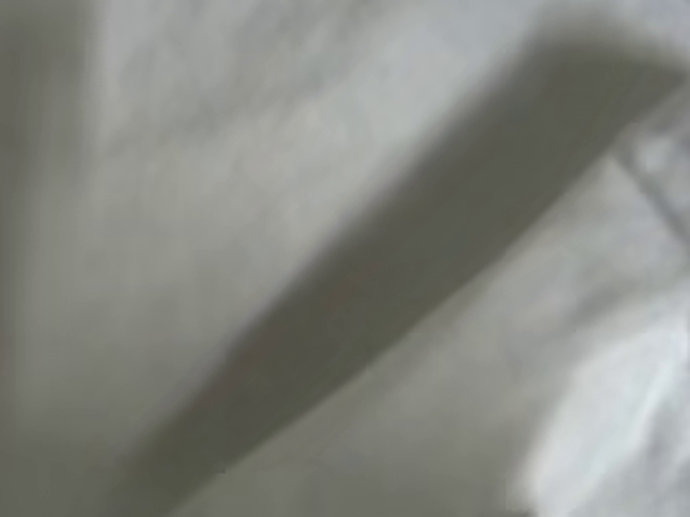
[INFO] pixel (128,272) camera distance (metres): 0.121
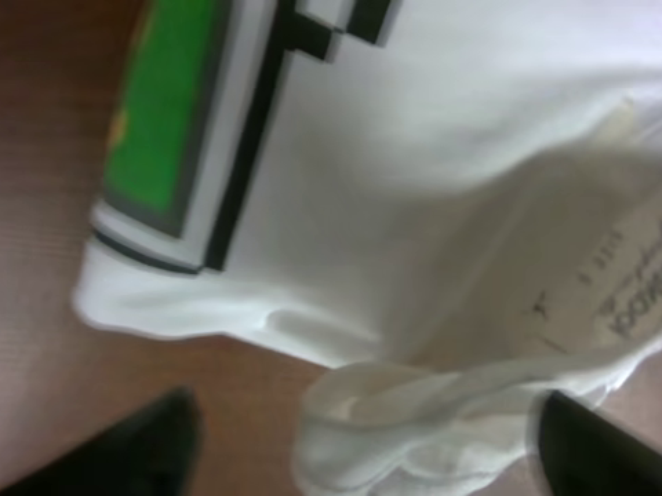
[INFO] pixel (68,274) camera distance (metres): 0.170
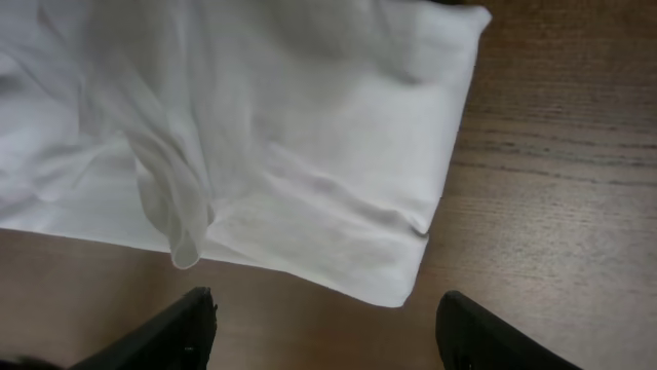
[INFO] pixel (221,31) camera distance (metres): 0.178
